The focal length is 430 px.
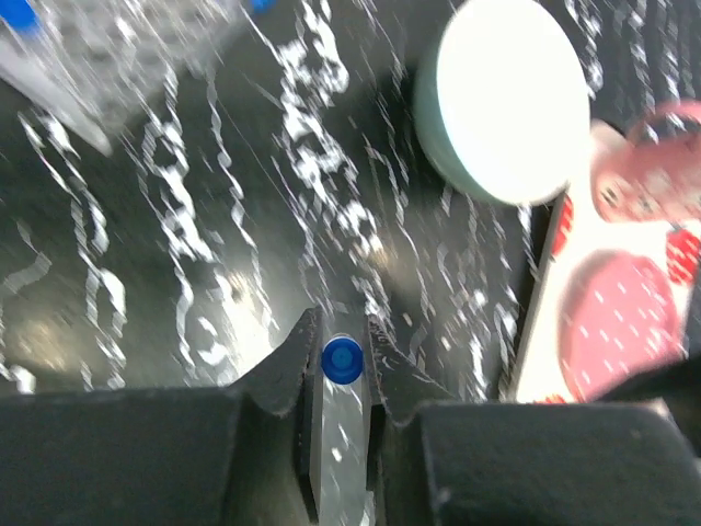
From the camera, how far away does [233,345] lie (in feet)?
1.012

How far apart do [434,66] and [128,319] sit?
0.876 feet

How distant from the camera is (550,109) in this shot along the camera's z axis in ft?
1.142

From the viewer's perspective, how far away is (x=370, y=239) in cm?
35.5

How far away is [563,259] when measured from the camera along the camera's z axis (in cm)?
45.1

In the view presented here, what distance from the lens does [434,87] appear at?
29.4 cm

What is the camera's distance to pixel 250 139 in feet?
1.012

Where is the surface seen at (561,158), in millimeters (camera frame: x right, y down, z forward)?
(170, -88, 345)

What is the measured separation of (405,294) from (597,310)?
0.242 metres

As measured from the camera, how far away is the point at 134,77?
0.899 ft

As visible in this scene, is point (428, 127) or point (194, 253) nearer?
point (194, 253)

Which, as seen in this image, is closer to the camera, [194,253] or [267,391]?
[267,391]

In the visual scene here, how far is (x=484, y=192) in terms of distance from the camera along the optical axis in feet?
1.039

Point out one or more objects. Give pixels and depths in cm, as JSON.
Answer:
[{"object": "thin blue-capped tube", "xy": [343, 359], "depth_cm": 12.3}]

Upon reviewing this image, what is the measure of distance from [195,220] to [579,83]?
32.5 centimetres

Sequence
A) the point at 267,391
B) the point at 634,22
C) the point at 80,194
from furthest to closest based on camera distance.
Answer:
the point at 634,22, the point at 80,194, the point at 267,391

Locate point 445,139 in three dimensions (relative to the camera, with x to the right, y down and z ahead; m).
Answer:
(0.065, -0.089, 0.299)

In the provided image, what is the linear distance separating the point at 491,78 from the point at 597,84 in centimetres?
23.7
